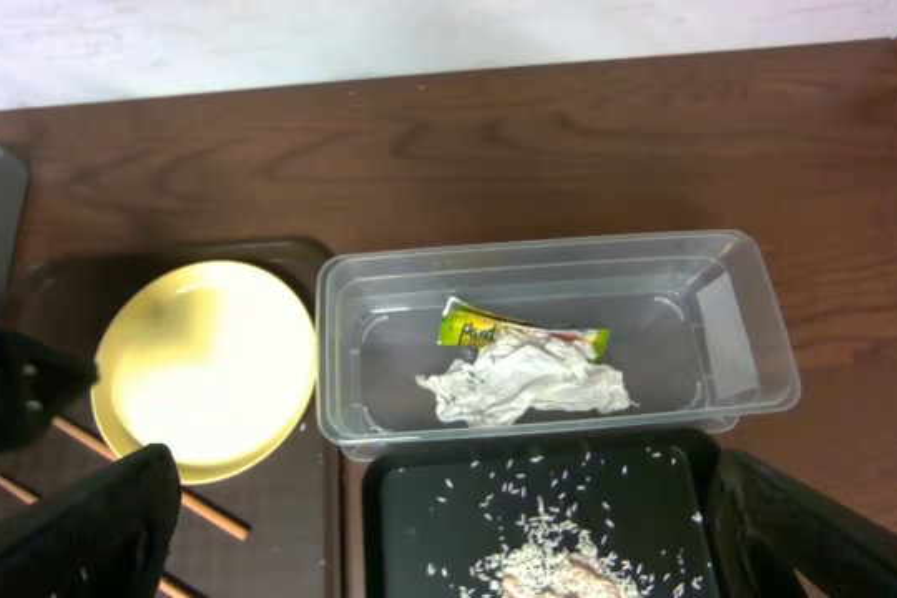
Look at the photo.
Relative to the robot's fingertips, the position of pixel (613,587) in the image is lower.
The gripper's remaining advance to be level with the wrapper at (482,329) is 328 mm.
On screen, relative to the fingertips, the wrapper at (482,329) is higher.
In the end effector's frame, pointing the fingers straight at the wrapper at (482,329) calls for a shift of 36 mm right and 141 mm down.
